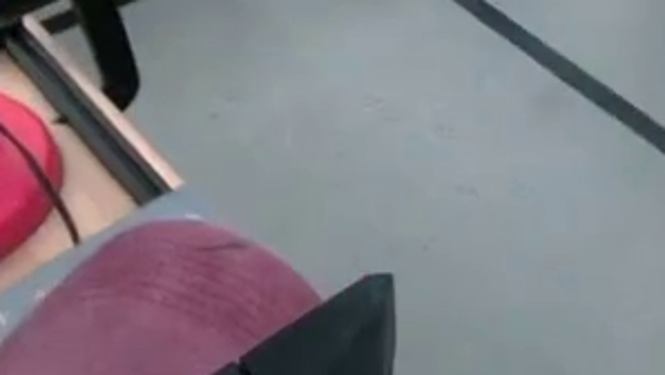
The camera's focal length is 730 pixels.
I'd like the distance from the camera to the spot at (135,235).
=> 28.5 centimetres
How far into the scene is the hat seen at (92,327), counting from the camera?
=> 25.5 centimetres
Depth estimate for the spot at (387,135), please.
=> 159.1 centimetres
